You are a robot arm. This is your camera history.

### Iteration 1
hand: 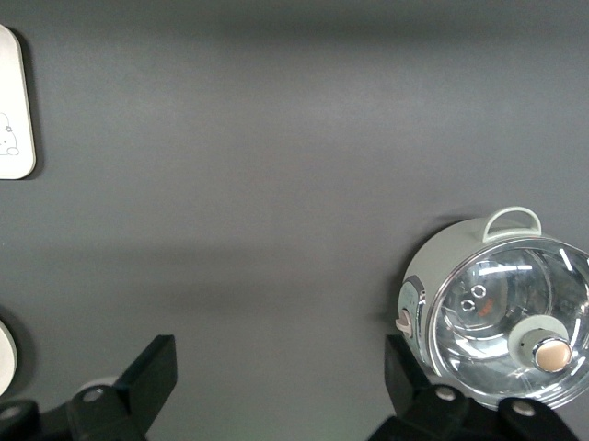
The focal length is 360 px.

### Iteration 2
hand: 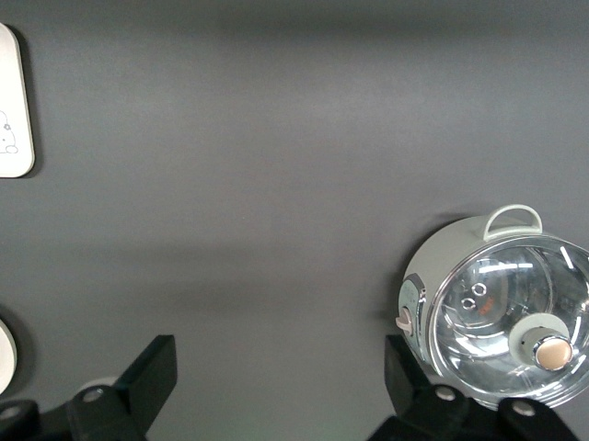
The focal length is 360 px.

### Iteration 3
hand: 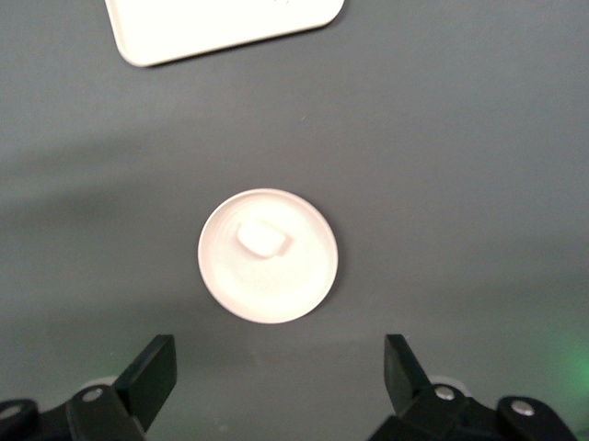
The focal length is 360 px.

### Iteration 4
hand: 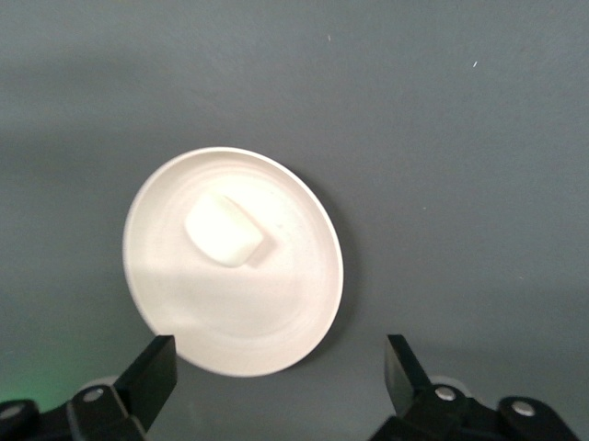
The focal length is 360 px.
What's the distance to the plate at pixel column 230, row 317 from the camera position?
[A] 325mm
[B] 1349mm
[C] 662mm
A
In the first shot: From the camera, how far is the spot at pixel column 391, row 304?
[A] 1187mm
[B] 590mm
B
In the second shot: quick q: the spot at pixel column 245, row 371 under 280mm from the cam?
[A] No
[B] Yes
A
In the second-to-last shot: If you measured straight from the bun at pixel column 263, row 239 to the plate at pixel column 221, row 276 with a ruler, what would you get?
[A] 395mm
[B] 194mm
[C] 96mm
C
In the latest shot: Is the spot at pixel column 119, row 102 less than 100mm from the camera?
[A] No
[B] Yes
A
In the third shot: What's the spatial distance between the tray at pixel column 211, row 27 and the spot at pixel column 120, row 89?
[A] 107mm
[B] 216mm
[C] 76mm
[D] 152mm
D
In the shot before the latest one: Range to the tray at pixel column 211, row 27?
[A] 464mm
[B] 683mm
A
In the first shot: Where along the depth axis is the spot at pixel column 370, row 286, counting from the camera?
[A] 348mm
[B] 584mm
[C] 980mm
B
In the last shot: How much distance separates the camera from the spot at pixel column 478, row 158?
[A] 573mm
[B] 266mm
B
